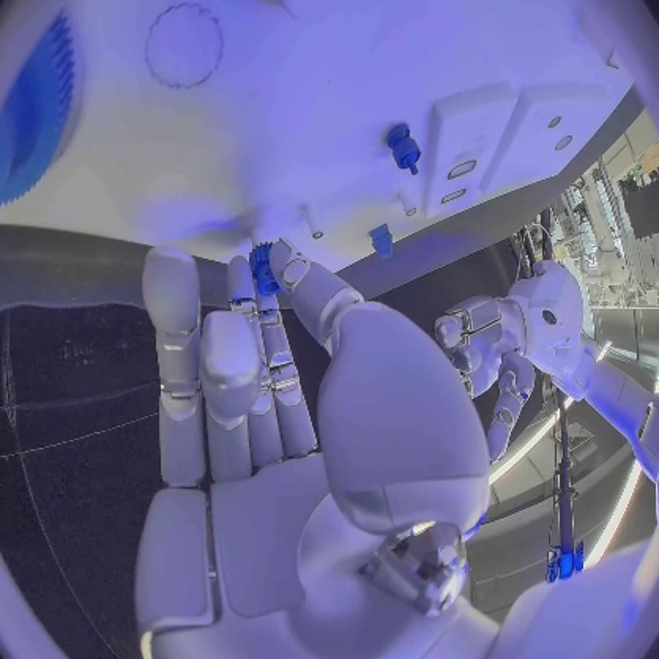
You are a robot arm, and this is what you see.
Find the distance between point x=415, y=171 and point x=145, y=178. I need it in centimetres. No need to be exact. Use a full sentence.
The 3D distance between point x=415, y=171 and point x=145, y=178 comes to 13 cm.
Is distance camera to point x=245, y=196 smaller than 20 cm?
yes
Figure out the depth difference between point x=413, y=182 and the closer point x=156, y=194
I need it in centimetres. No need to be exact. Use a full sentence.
The depth of point x=413, y=182 minus the depth of point x=156, y=194 comes out to 7 cm.
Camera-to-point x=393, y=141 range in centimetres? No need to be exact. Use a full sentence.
Along the camera's viewing axis, point x=393, y=141 is 9 cm out.
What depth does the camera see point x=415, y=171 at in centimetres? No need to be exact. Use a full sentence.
Point x=415, y=171 appears at a camera distance of 9 cm.
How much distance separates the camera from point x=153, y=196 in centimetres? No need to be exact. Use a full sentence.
Looking through the camera, point x=153, y=196 is about 7 cm away.
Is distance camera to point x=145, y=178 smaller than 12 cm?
yes
